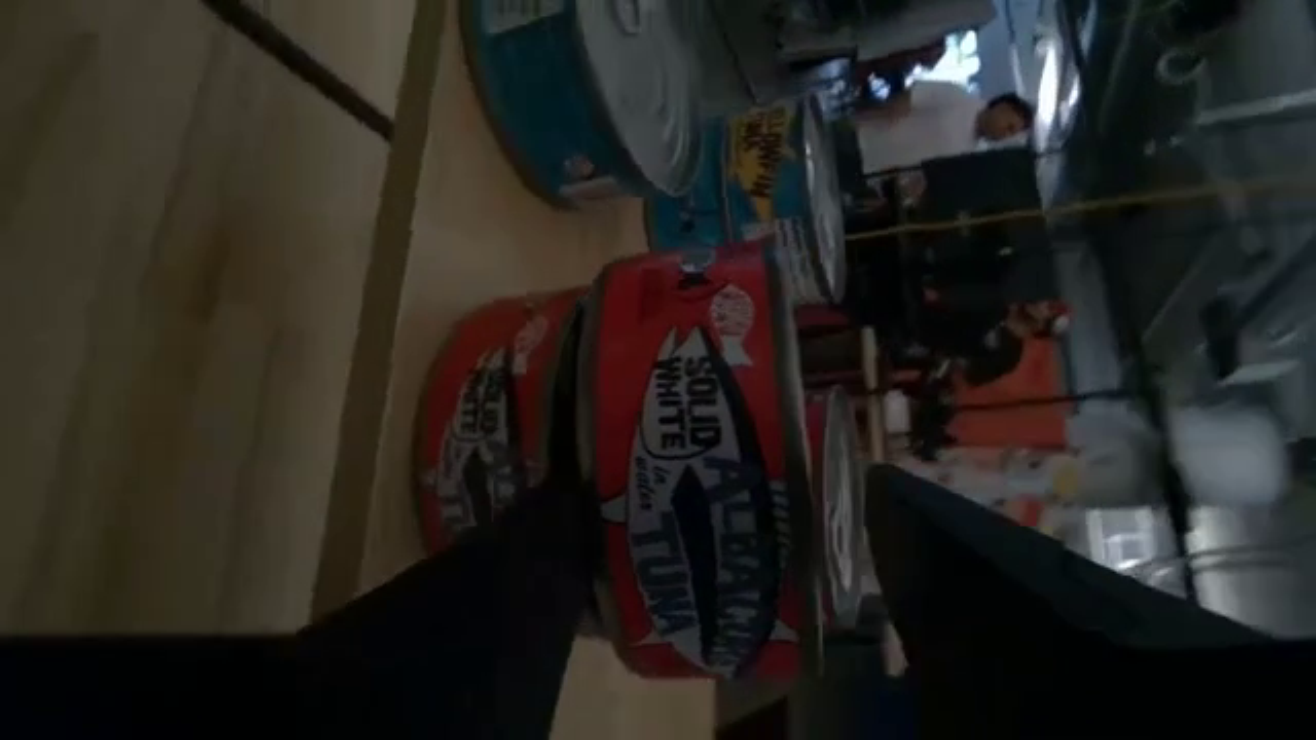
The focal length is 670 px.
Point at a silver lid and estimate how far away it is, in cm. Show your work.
Location: (819, 151)
Edges: (812, 99), (839, 300)
Span in pixels = √((839 − 812)² + (300 − 99)²) = 203 px
Physical span ≈ 7.9 cm
Depth = focal length × physical span ÷ span in pixels = 670 × 7.9 ÷ 203 = 26.1 cm
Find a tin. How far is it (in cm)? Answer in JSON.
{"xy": [691, 449], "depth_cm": 10.6}
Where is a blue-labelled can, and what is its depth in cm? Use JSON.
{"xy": [582, 62], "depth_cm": 15.8}
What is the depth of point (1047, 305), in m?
2.579
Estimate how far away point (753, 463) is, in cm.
10.4
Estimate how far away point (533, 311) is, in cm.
14.0
